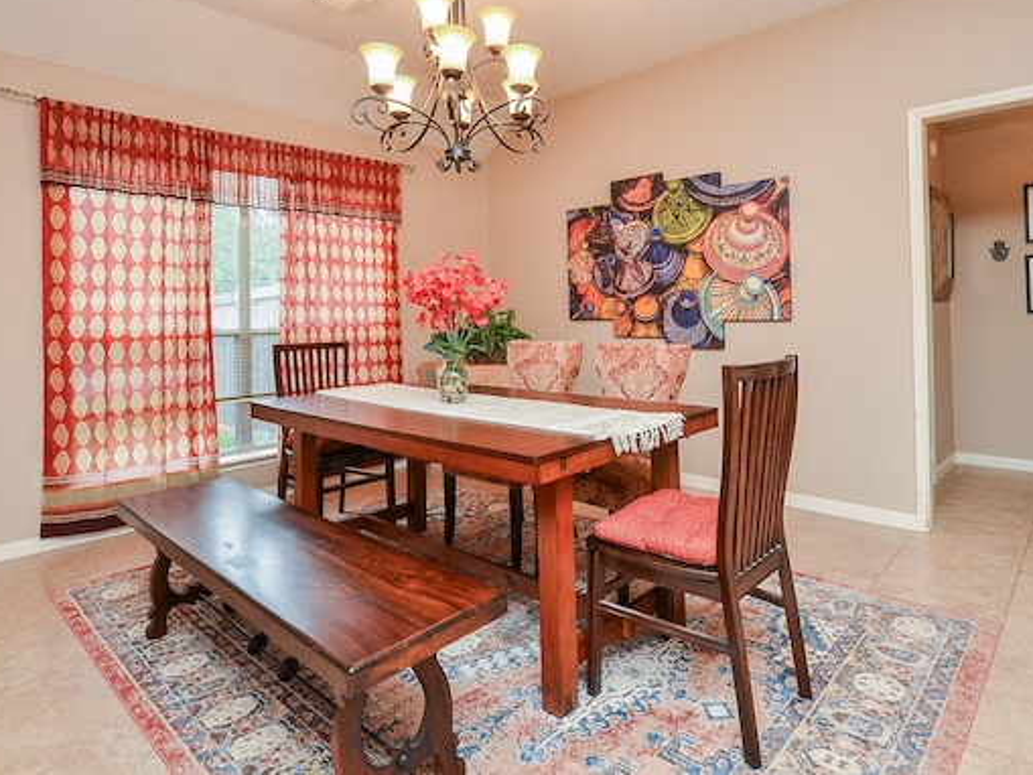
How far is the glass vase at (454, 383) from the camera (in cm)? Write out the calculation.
Endpoints: (450, 357), (454, 404)
True size ≈ 20.7 cm
Size in the image = √((454 - 450)² + (404 - 357)²) = 47 px
Focal length ≈ 610 px
Depth = focal length × true size / size in the image = 610 × 20.7 / 47 = 268.7 cm
